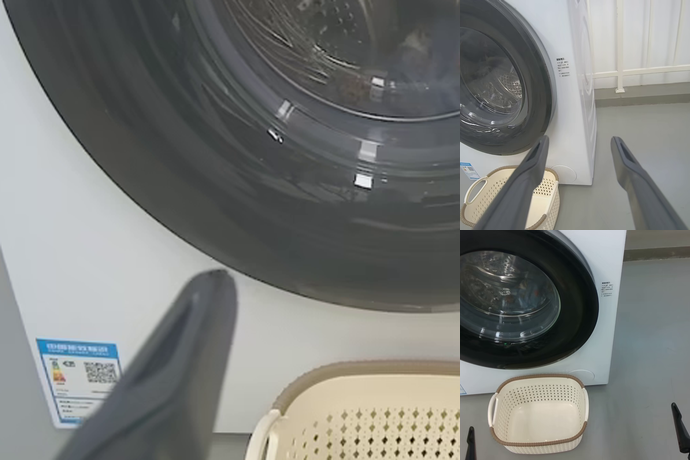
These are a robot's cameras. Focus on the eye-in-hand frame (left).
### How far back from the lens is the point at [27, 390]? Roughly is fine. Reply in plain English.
Depth: 727mm.

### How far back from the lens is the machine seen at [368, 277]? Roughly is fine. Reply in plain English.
Depth: 465mm.

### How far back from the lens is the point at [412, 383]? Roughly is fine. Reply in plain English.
Depth: 549mm.

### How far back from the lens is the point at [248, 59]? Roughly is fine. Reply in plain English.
Depth: 437mm.

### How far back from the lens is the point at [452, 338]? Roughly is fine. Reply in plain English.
Depth: 545mm.

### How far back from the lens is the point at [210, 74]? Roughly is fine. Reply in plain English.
Depth: 431mm.

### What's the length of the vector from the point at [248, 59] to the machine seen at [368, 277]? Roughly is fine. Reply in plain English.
Around 170mm, point to point.

